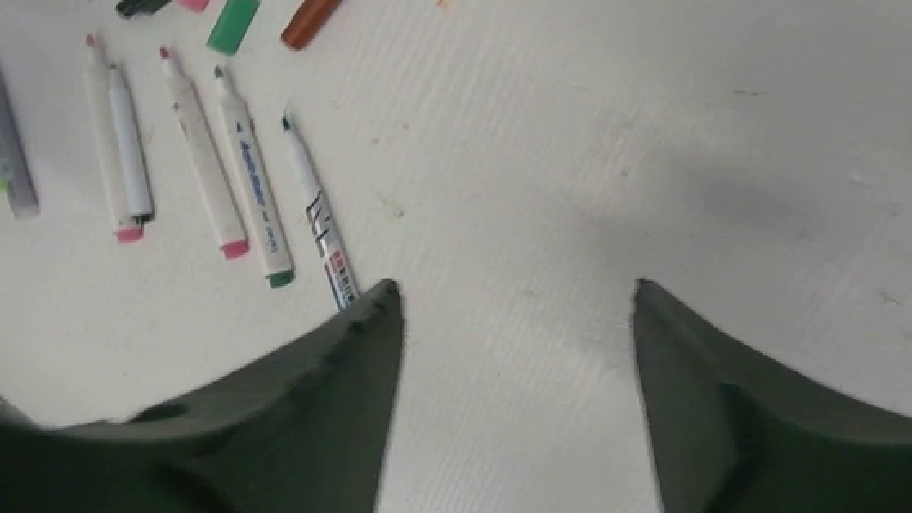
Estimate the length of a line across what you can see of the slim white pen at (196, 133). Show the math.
Actual span ≈ 11.2 cm
Opposite edges: (169, 51), (237, 257)
Span in pixels = sqrt((237 - 169)^2 + (257 - 51)^2) = 217 px
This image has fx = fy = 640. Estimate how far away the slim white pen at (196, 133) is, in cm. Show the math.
Distance from the camera = focal length * actual span / span in pixels = 640 * 11.2 / 217 = 33.0 cm
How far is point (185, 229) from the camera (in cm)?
33.2
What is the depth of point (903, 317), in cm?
22.9
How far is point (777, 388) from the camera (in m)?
0.085
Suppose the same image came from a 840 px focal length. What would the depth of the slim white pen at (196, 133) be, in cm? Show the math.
Distance from the camera = focal length * actual span / span in pixels = 840 * 11.2 / 217 = 43.4 cm
